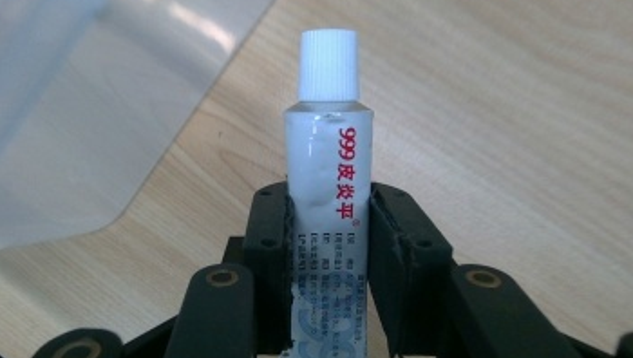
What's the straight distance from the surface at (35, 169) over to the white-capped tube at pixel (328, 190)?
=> 15.5cm
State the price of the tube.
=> The photo can't tell that.
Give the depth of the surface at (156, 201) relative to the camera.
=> 17.1cm
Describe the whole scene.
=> A black two-jaw gripper holds a white tube with a ridged white cap, printed with red and dark Chinese text. Below it is a light surface with a wood grain, and a translucent plastic item sits at the upper left.
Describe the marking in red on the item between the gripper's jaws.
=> The red marking shows the number 999 followed by Chinese characters.
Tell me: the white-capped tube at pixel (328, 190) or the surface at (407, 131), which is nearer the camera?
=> the white-capped tube at pixel (328, 190)
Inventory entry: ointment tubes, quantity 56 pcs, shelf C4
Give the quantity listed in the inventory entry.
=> 56 pcs
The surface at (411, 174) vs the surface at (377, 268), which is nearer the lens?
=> the surface at (377, 268)
